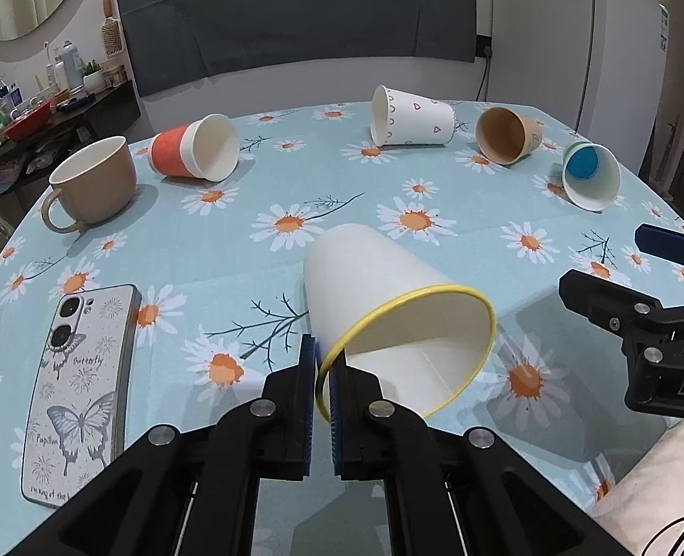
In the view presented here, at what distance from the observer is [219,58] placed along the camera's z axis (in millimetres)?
758

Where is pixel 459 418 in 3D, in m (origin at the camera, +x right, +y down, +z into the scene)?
(0.061, 0.072, 0.149)

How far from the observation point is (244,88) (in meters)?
0.85

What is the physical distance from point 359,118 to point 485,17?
0.92m

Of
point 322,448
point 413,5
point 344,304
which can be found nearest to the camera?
point 344,304

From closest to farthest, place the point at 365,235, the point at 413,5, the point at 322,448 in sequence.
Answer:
the point at 322,448 < the point at 365,235 < the point at 413,5

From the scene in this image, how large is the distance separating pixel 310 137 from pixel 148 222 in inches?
8.95

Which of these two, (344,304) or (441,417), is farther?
(441,417)

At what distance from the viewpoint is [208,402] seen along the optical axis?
0.508 feet

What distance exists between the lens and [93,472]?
0.11 meters

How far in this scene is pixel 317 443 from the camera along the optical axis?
14.1 cm

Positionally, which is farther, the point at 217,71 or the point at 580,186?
the point at 217,71

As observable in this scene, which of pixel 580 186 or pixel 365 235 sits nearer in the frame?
pixel 365 235

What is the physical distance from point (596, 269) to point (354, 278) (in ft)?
0.78

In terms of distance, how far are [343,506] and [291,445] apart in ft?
0.27

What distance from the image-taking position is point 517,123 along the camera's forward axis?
0.33 m

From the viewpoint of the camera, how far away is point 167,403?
0.499 feet

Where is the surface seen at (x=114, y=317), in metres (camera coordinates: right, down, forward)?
(-0.151, 0.028, 0.178)

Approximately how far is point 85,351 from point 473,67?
4.238 feet

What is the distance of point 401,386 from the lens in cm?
15.4

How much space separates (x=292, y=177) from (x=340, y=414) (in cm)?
27.6

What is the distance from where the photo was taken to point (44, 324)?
180 millimetres

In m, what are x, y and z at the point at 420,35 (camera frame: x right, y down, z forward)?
(0.272, -0.782, 0.823)
